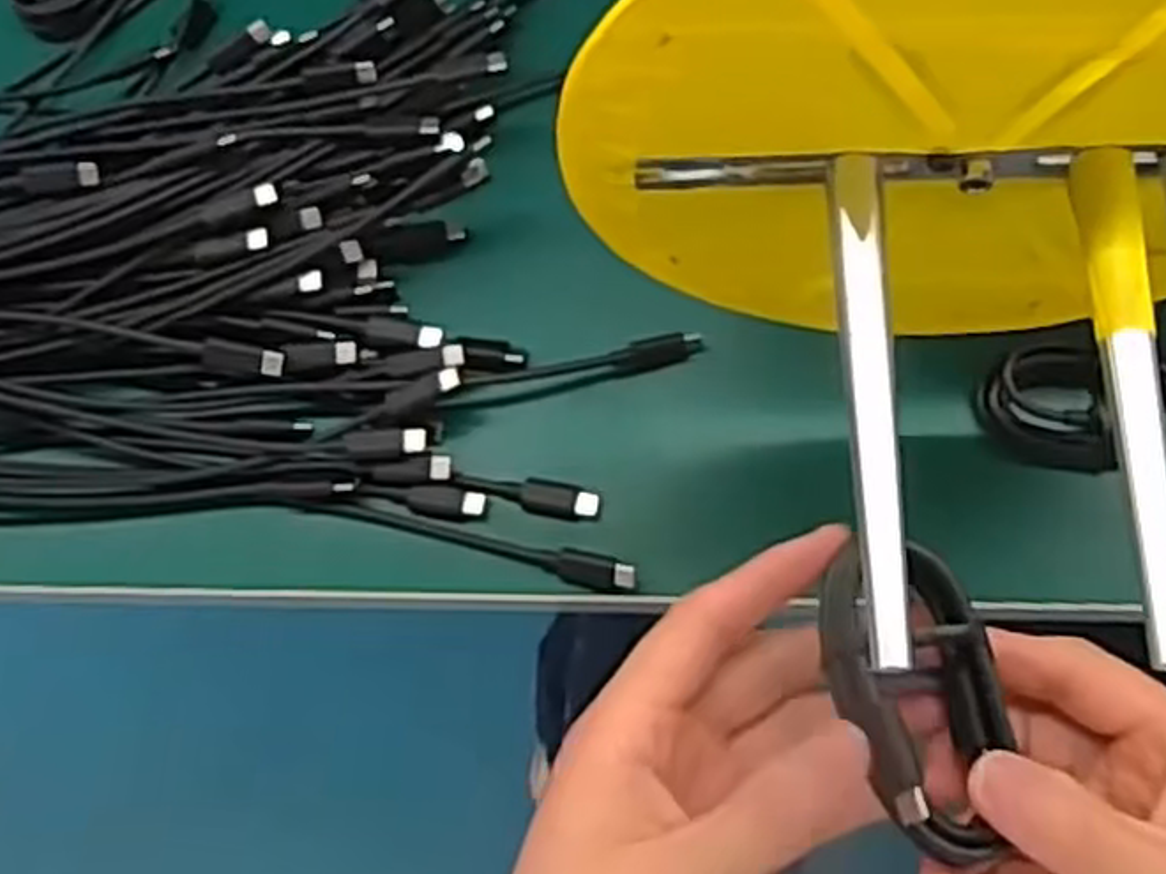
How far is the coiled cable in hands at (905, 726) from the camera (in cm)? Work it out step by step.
Edges: (854, 542), (934, 861)
True size ≈ 7.9 cm
Size in the image = √((934 - 854)² + (861 - 542)²) = 329 px
Focal length ≈ 1220 px
Distance from the camera = focal length · true size / size in the image = 1220 · 7.9 / 329 = 29.3 cm
